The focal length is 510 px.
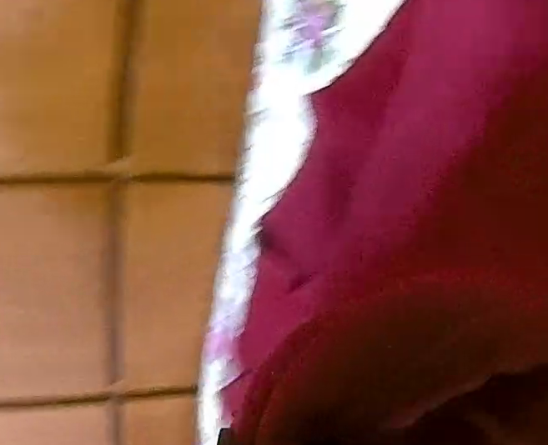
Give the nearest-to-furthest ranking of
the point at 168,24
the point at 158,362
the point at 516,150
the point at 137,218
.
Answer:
the point at 516,150 → the point at 168,24 → the point at 137,218 → the point at 158,362

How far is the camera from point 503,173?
177mm

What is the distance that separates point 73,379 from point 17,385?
9.2 cm

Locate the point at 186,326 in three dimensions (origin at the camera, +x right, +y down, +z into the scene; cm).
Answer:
(-13.1, 15.2, 74.5)

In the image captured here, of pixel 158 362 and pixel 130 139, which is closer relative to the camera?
pixel 130 139

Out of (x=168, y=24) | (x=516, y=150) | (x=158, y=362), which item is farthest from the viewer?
(x=158, y=362)

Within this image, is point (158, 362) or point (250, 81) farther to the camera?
point (158, 362)

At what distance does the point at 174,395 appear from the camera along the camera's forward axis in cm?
80.6

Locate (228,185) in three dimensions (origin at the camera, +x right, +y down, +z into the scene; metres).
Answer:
(-0.058, -0.048, 0.653)

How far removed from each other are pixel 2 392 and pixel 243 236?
18.51 inches

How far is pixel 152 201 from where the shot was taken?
631 millimetres

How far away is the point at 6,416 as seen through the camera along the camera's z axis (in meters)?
0.711

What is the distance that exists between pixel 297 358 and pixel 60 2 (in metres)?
0.507

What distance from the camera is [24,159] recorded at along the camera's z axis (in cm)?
55.0

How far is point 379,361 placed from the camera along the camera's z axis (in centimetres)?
11.3

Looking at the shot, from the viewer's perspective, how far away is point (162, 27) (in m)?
0.530

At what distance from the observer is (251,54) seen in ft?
1.889

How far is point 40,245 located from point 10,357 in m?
0.198

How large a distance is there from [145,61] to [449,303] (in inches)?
19.98

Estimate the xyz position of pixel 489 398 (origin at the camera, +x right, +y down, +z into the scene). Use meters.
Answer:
(0.068, 0.053, 0.144)

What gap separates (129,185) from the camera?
0.612m

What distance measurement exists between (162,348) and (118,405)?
137mm

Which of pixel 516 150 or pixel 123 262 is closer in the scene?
pixel 516 150
